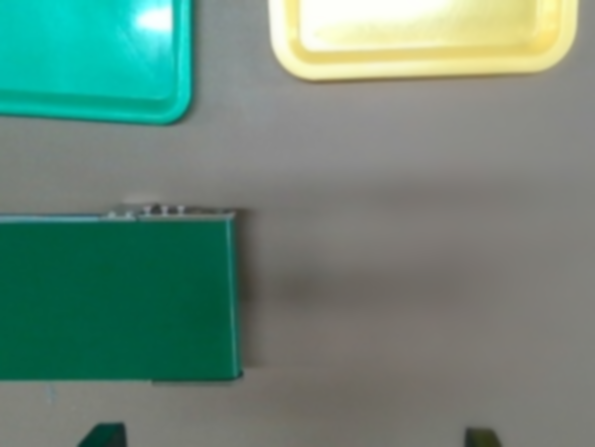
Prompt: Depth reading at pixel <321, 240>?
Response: 56.4 cm.

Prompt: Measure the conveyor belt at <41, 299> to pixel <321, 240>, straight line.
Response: 25.8 cm.

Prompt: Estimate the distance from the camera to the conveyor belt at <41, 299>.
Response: 52.1 cm.

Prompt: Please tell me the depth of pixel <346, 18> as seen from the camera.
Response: 51.6 cm.

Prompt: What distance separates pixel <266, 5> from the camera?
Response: 51.9 cm.

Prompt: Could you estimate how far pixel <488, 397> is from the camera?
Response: 59.1 cm.

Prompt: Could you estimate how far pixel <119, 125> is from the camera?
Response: 55.2 cm.

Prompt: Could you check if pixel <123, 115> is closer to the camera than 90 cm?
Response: Yep.

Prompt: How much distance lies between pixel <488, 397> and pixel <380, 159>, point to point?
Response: 27.8 cm.

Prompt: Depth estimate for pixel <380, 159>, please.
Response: 54.3 cm.

